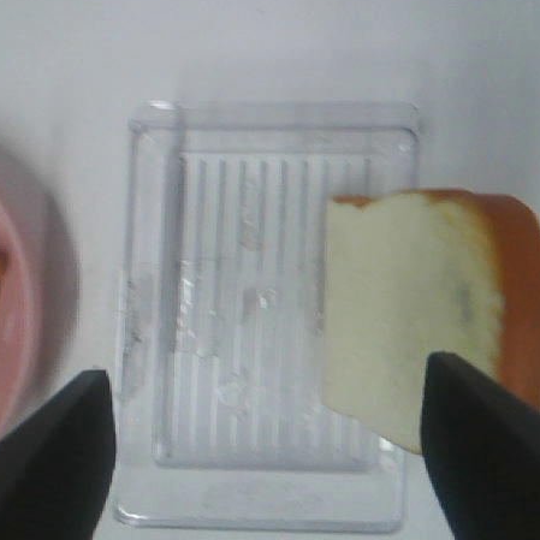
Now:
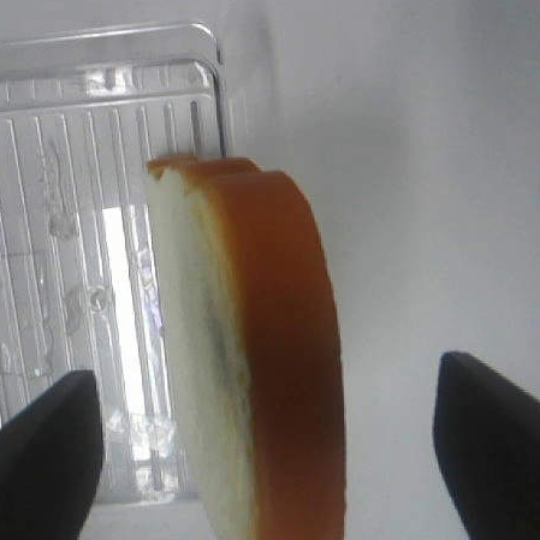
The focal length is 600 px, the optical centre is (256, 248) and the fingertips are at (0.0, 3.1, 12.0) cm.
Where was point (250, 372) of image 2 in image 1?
[504, 304]
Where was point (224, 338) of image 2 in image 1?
[470, 290]
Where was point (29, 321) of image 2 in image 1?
[209, 311]
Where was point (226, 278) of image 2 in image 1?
[483, 251]
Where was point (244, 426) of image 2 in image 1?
[490, 340]
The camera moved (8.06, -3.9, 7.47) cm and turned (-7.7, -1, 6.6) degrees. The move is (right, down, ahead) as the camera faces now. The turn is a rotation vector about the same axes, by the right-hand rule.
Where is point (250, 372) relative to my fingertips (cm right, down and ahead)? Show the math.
Same point in image 1: (504, 304)
Lens distortion: small
Without the rotation = (504, 304) rotated by (7.7, 1, -6.6) degrees = (516, 194)
Parallax in x = 516 - 250 = 266 px
Pixels from centre = 516 - 256 = 260 px
Depth = (focal length * move right - pixels from centre * move ahead) / parallax = (600 * 8.06 - 260 * 7.47) / 266 = (4836 - 1942.2) / 266 = 2893.8 / 266 = 10.9 cm
Right of the camera = (x - centre x) * depth / focal length = (250 - 256) * 10.9 / 600 = -0.1 cm
Down from the camera = (y - centre y) * depth / focal length = (372 - 248) * 10.9 / 600 = 2.3 cm
Offset = (right, down, depth) - fingertips = (-0.1, 2.3, 10.9) - (0.0, 3.1, 12.0) = (-0.1, -0.8, -1.1) cm
Between the fingers? maybe
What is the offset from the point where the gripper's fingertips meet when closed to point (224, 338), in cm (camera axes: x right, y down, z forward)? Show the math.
Same point in image 1: (470, 290)
Lens distortion: small
Without the rotation = (470, 290) rotated by (7.7, 1, -6.6) degrees = (481, 184)
Parallax in x = 481 - 224 = 257 px
Pixels from centre = 481 - 256 = 225 px
Depth = (focal length * move right - pixels from centre * move ahead) / parallax = (600 * 8.06 - 225 * 7.47) / 257 = (4836 - 1680.75) / 257 = 3155.25 / 257 = 12.3 cm
Right of the camera = (x - centre x) * depth / focal length = (224 - 256) * 12.3 / 600 = -0.7 cm
Down from the camera = (y - centre y) * depth / focal length = (338 - 248) * 12.3 / 600 = 1.8 cm
Offset = (right, down, depth) - fingertips = (-0.7, 1.8, 12.3) - (0.0, 3.1, 12.0) = (-0.7, -1.3, 0.3) cm
Between the fingers? maybe
